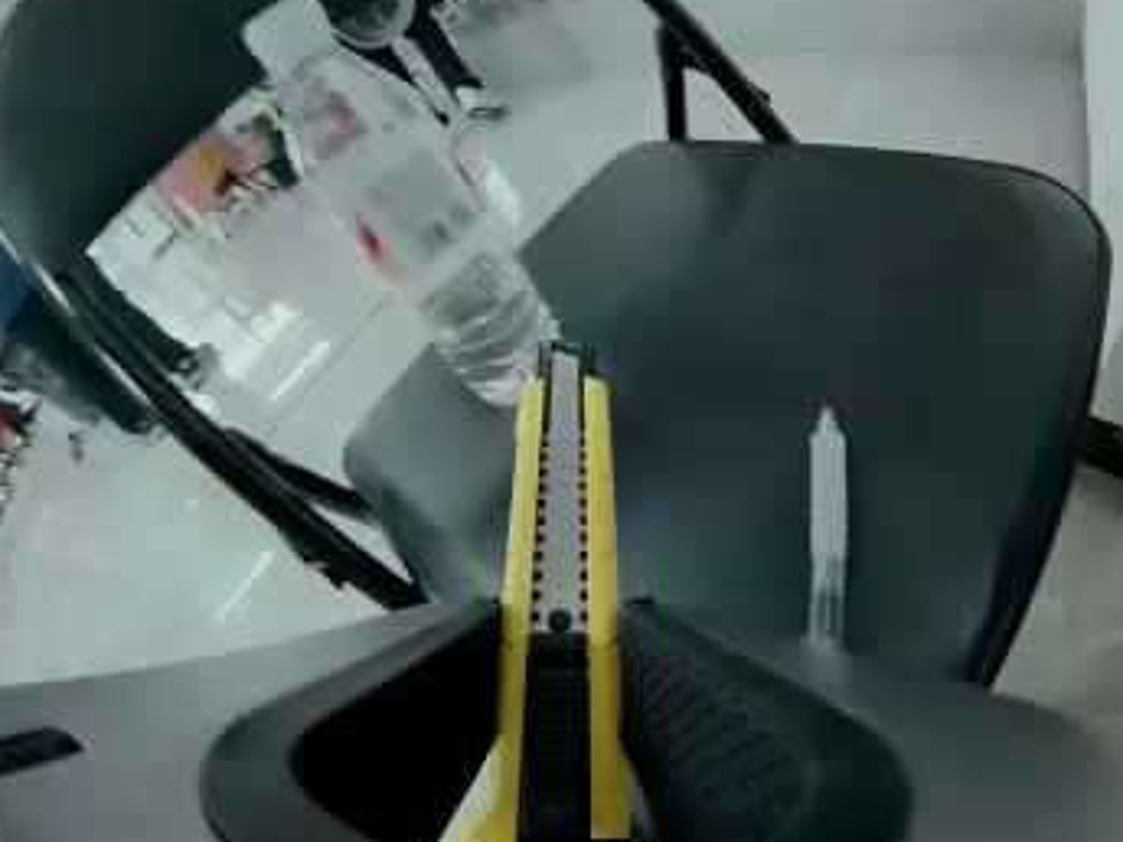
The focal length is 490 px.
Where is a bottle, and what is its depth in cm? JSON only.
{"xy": [373, 155], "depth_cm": 18.7}
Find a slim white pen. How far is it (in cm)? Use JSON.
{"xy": [830, 448], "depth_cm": 17.9}
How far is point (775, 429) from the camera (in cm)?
21.6
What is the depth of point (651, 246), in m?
0.34
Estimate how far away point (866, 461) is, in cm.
18.8
